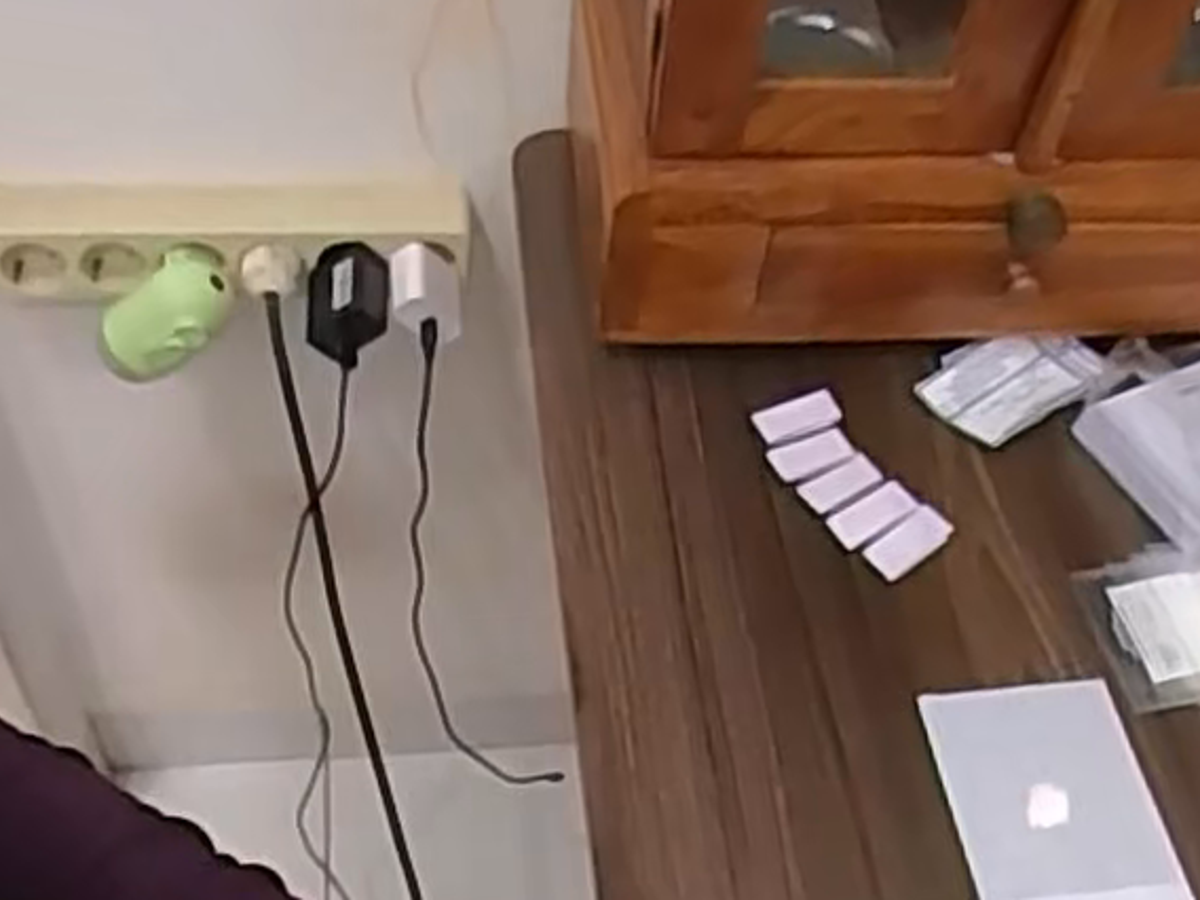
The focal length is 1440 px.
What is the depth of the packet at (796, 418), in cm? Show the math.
Endpoints: (758, 433), (838, 404)
True size ≈ 4.1 cm
Size in the image = sqrt((838 - 758)^2 + (433 - 404)^2) = 85 px
Depth = focal length * true size / size in the image = 1440 * 4.1 / 85 = 69.5 cm
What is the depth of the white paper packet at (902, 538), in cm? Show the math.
Endpoints: (875, 570), (944, 516)
True size ≈ 4.0 cm
Size in the image = sqrt((944 - 875)^2 + (570 - 516)^2) = 88 px
Depth = focal length * true size / size in the image = 1440 * 4.0 / 88 = 65.5 cm
